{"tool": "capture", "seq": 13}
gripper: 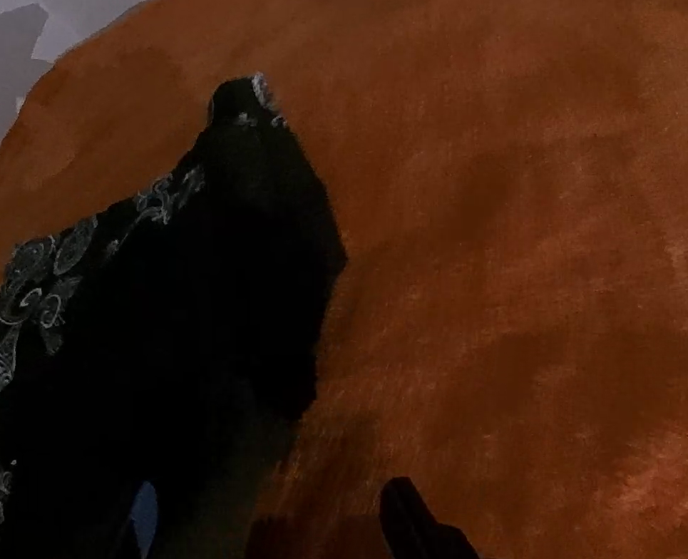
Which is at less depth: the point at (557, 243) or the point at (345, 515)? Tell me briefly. The point at (345, 515) is nearer the lens.
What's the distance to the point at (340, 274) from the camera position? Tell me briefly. It's about 17.3 centimetres away.
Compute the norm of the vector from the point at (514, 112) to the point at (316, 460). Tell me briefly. They're about 17.6 centimetres apart.
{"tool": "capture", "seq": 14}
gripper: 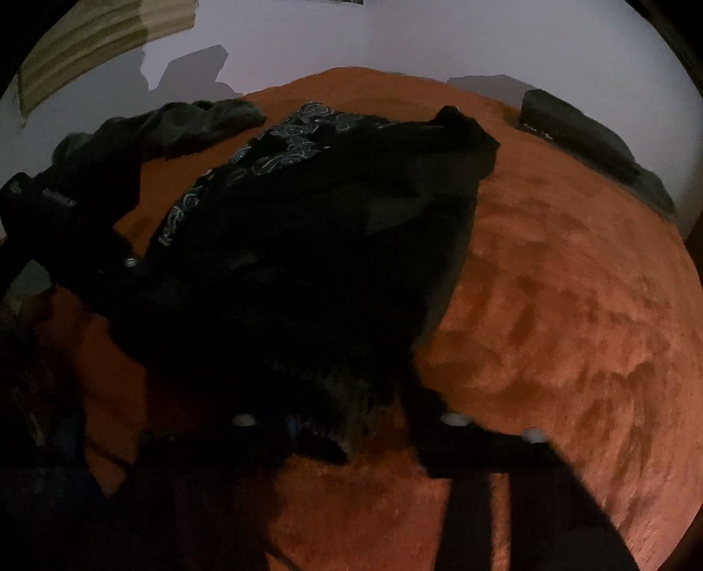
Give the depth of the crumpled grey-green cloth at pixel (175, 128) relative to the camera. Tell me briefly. I'd say 30.9 centimetres.
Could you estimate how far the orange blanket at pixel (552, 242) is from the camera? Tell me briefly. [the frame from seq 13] 14.8 centimetres, roughly.
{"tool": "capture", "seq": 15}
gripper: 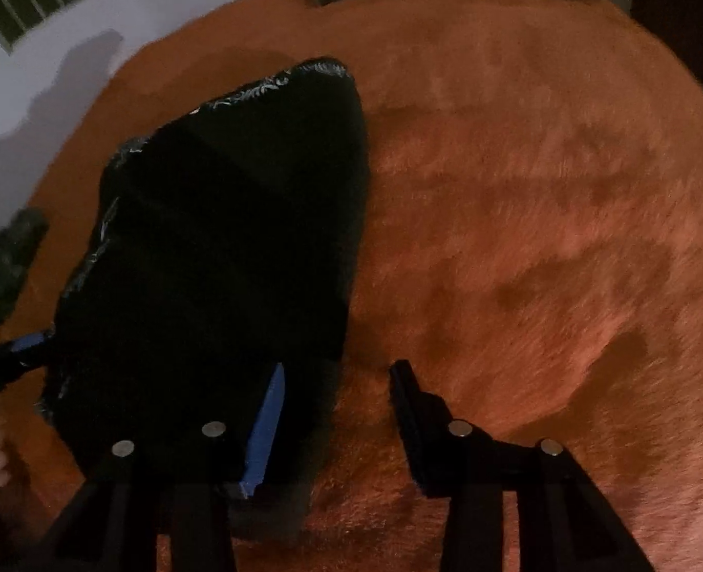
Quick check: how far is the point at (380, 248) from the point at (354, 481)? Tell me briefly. Around 9.8 centimetres, point to point.
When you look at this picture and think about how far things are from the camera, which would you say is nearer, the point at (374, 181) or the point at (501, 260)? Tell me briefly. The point at (501, 260).
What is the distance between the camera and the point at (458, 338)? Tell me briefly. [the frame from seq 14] Around 14.4 centimetres.
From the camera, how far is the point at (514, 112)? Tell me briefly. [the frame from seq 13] It's 18.8 centimetres away.
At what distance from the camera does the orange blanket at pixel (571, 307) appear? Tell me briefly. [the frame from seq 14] Looks like 15.4 centimetres.
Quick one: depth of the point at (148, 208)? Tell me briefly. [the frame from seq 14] About 23.6 centimetres.
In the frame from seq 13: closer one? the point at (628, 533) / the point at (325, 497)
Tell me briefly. Should be the point at (628, 533).
